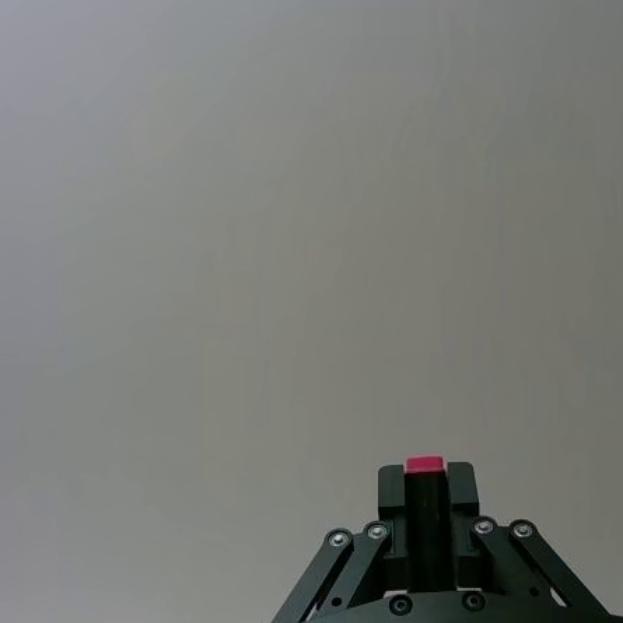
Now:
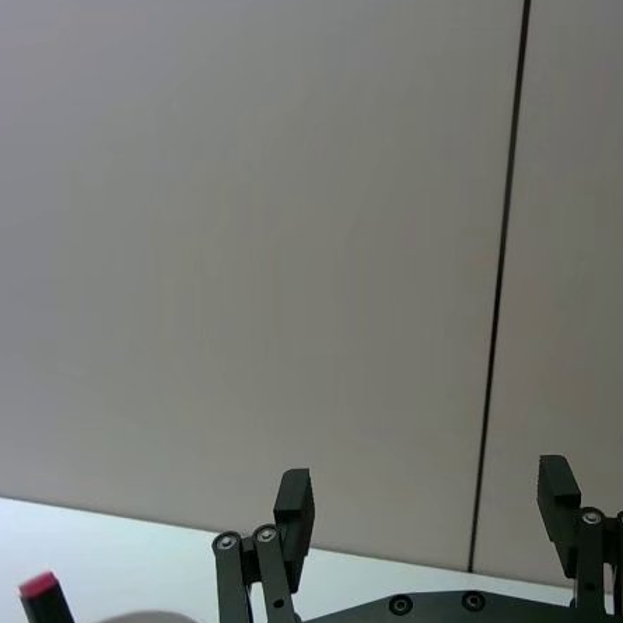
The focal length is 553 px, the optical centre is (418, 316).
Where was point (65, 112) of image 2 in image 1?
[165, 223]
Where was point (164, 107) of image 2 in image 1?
[264, 200]
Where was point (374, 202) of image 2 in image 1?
[508, 268]
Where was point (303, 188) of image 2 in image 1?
[423, 264]
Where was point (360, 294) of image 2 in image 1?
[503, 375]
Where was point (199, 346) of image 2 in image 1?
[323, 455]
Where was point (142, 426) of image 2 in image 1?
[268, 550]
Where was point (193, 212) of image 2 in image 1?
[305, 307]
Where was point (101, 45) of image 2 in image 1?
[196, 149]
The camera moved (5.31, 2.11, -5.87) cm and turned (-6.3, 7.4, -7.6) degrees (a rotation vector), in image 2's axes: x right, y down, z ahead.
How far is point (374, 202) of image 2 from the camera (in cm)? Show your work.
In image 1: (508, 268)
Lens distortion: small
Corrected for the turn = (508, 268) rotated by (6.3, -7.4, 7.6) degrees = (446, 215)
Disparity in x = 446 - 374 = 72 px
Pixels from centre = 446 - 418 = 28 px
Depth = (focal length · move right - pixels from centre · move ahead) / disparity = (553 · 5.31 - 28 · (-5.87)) / 72 = (2936.43 - (-164.36)) / 72 = 3100.79 / 72 = 43.1 cm
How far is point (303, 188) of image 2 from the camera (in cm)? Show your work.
In image 1: (423, 264)
Lens distortion: small
Corrected for the turn = (423, 264) rotated by (6.3, -7.4, 7.6) degrees = (362, 198)
Disparity in x = 362 - 303 = 59 px
Pixels from centre = 362 - 418 = -56 px
Depth = (focal length · move right - pixels from centre · move ahead) / disparity = (553 · 5.31 - (-56) · (-5.87)) / 59 = (2936.43 - 328.72) / 59 = 2607.71 / 59 = 44.2 cm
